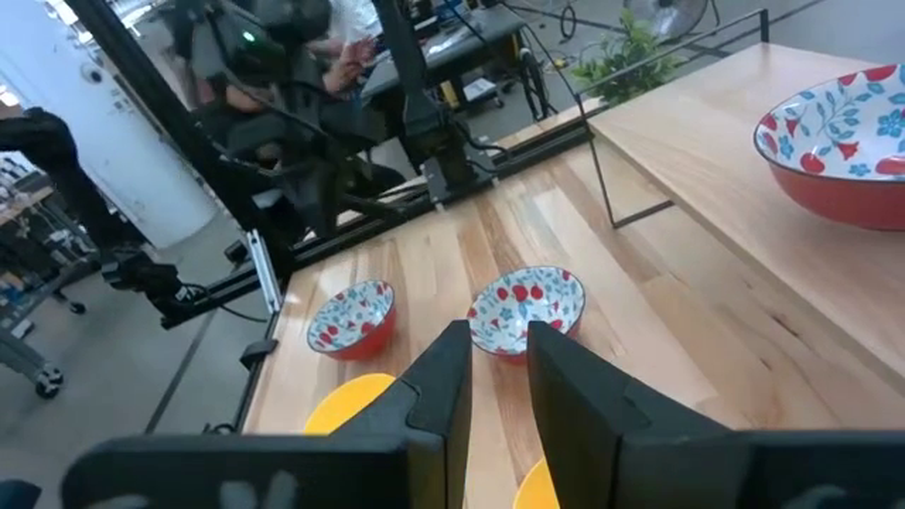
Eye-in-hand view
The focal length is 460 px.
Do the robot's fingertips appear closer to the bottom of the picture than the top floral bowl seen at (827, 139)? yes
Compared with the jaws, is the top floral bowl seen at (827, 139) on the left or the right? right
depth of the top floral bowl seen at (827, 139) 27.3 centimetres
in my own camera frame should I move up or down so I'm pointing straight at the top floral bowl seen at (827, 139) up
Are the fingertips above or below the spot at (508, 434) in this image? above
